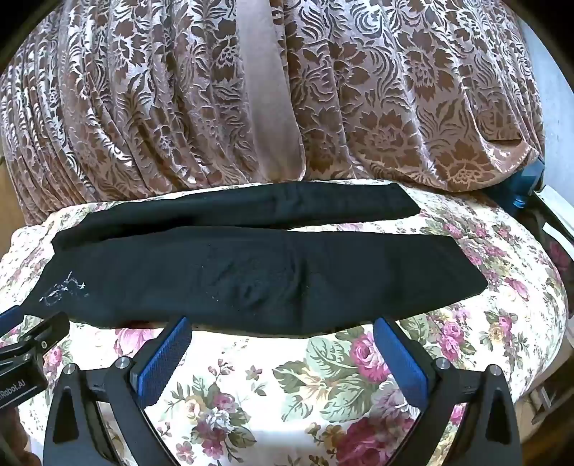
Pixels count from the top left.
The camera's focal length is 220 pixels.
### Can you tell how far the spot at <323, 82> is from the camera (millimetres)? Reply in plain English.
The distance between the lens and the spot at <323, 82> is 389 millimetres.

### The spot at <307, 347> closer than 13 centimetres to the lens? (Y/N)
N.

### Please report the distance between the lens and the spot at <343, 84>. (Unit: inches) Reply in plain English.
In camera coordinates, the spot at <343, 84> has a depth of 16.9 inches.

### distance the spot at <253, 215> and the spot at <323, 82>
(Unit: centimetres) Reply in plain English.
The actual distance between the spot at <253, 215> and the spot at <323, 82> is close to 35.4 centimetres.

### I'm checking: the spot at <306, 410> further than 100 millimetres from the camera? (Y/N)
Y.

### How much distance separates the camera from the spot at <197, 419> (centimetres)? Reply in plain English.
The camera is separated from the spot at <197, 419> by 13.1 centimetres.

